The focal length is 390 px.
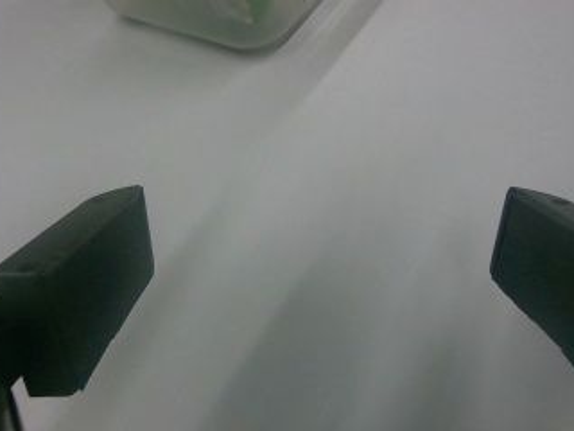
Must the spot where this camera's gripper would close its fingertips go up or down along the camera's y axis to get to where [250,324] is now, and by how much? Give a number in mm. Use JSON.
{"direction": "down", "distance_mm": 34}

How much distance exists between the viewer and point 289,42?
7.82 inches

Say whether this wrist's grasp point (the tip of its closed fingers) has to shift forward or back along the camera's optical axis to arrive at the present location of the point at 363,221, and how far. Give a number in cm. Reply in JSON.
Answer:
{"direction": "forward", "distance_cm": 2.8}

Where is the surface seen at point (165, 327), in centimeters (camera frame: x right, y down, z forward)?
(-4.1, 3.8, 13.4)

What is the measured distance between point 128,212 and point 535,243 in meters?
0.088

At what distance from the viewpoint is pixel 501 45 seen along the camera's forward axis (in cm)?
16.8

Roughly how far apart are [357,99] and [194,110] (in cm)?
7.8

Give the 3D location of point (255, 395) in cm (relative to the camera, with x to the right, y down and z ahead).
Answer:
(-0.9, 5.4, 11.7)

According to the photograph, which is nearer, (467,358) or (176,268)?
(467,358)

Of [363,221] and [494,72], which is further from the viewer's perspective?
[494,72]

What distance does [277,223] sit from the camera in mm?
146

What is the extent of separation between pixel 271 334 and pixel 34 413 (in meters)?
0.078

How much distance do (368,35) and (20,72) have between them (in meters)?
0.209

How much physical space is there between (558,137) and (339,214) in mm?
85

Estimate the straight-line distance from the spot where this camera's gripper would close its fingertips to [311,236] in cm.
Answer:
3.0

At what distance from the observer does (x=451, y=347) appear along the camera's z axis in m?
0.112

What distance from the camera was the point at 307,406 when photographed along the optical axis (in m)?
0.112

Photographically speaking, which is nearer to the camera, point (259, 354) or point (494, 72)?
point (259, 354)

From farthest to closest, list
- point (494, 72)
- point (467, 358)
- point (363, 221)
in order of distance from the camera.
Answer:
point (494, 72) → point (363, 221) → point (467, 358)

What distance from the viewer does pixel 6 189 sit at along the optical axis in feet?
0.618

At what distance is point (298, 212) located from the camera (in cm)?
14.7

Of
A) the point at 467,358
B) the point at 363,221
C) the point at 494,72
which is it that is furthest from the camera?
the point at 494,72

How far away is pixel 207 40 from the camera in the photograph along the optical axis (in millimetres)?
215

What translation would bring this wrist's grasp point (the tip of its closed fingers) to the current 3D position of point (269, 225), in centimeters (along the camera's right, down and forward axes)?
(-1.9, 0.2, 3.5)

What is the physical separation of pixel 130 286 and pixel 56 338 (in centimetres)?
2.3

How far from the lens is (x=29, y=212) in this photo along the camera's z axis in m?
0.177

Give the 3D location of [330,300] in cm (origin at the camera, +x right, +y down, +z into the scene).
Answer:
(1.4, 2.8, 12.7)
